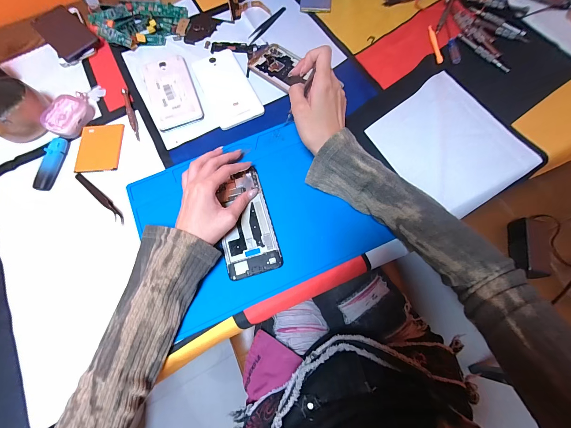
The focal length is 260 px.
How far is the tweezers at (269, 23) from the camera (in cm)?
48.9
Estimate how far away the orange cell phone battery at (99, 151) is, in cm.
40.2
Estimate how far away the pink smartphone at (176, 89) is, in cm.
43.1
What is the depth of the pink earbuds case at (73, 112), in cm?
41.5
